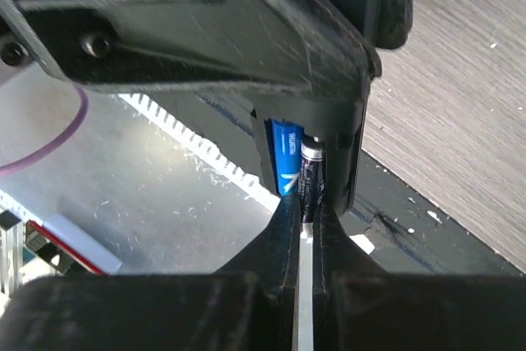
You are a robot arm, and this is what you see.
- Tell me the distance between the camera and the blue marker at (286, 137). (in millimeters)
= 123
